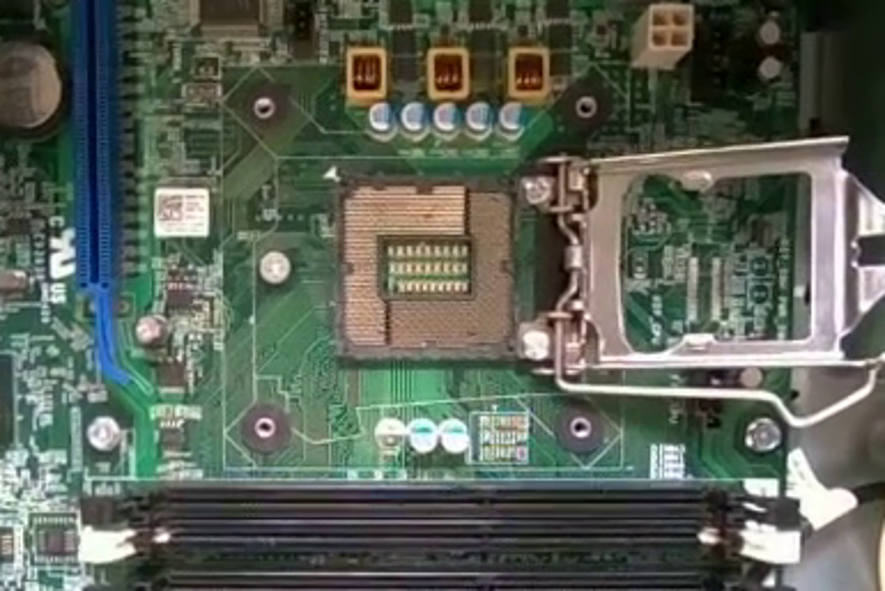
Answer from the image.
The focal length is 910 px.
Is the open processor socket near x=421, y=272 more than 0.7 inches wide from edge to edge? Format: JSON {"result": true}
To reach the motherboard near x=265, y=350, which way would the open processor socket near x=421, y=272 need to slide across the image, right or left? Format: JSON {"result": "left"}
